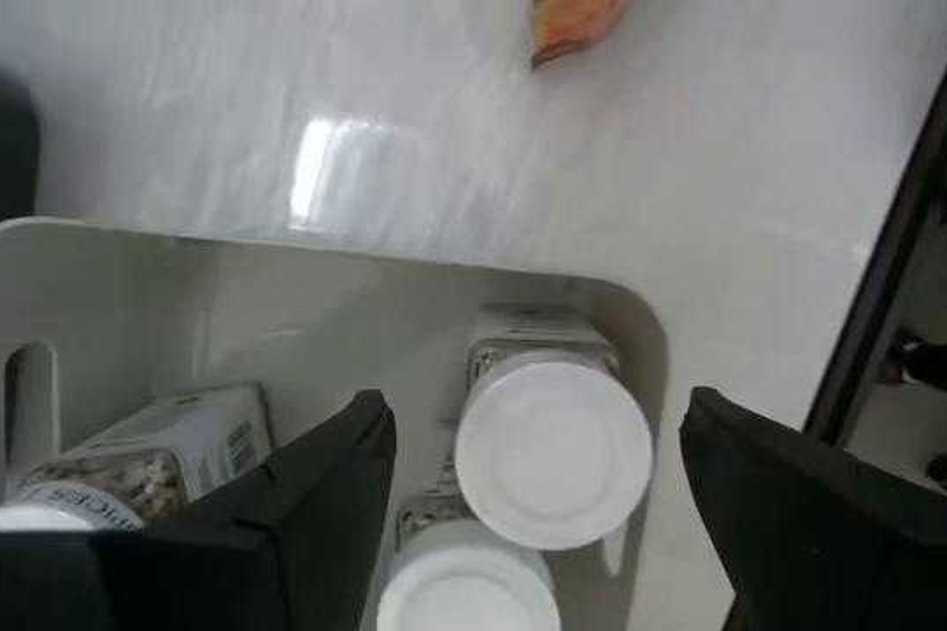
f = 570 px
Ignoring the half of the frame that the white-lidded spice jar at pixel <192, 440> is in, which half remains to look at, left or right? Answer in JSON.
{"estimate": "right"}

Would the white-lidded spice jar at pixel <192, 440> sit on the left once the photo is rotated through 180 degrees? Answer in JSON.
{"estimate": "no"}

